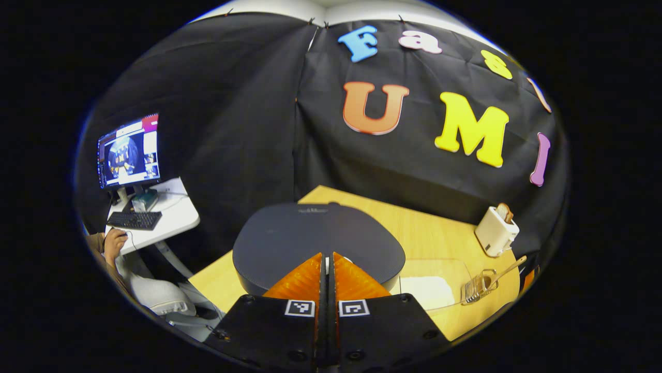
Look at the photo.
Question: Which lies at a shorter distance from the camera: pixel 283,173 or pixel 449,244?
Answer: pixel 449,244

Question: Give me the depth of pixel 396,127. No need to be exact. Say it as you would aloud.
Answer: twenty-four inches

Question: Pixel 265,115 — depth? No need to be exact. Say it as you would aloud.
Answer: twenty-nine inches

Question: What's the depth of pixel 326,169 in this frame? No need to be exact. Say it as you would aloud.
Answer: thirty-three inches

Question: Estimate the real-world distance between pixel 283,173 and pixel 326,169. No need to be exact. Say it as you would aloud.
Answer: eleven inches

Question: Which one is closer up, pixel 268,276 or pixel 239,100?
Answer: pixel 268,276

